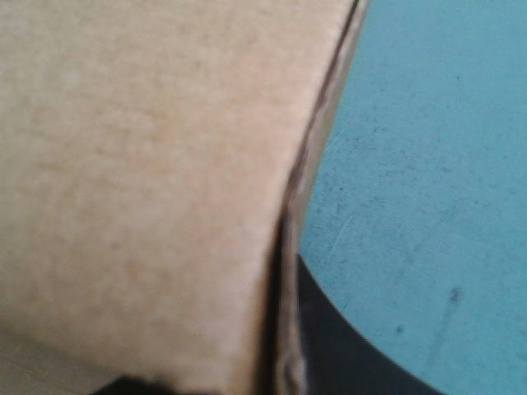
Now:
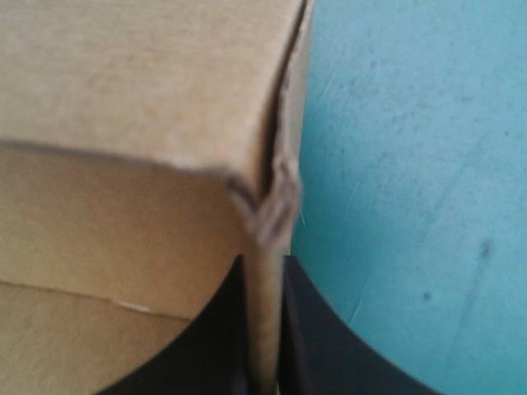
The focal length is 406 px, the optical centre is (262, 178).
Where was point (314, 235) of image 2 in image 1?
[305, 255]
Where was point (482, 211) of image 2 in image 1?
[453, 261]
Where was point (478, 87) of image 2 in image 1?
[455, 162]
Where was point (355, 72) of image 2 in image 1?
[361, 132]
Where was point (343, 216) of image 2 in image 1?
[334, 242]
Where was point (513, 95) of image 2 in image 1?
[482, 173]
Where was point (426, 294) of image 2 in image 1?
[399, 327]
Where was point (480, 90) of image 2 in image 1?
[456, 165]
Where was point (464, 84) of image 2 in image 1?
[444, 158]
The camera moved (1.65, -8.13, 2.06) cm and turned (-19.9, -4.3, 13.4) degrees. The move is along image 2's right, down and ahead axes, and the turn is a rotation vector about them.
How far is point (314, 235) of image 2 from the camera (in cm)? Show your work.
In image 1: (305, 255)
Lens distortion: small
With the camera's turn undone = (305, 255) rotated by (19.9, 4.3, -13.4) degrees = (336, 98)
Parallax in y = 98 - 235 = -137 px
Pixels from centre = 98 - 178 = -80 px
Depth = (focal length * move down - pixels from centre * move ahead) / parallax = (406 * (-8.13) - (-80) * 2.06) / (-137) = (-3300.78 - (-164.8)) / (-137) = -3135.98 / (-137) = 22.9 cm
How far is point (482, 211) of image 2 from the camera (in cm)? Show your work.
In image 1: (453, 261)
Lens distortion: small
With the camera's turn undone = (453, 261) rotated by (19.9, 4.3, -13.4) degrees = (492, 67)
Parallax in y = 67 - 211 = -144 px
Pixels from centre = 67 - 178 = -111 px
Depth = (focal length * move down - pixels from centre * move ahead) / parallax = (406 * (-8.13) - (-111) * 2.06) / (-144) = (-3300.78 - (-228.66)) / (-144) = -3072.12 / (-144) = 21.3 cm
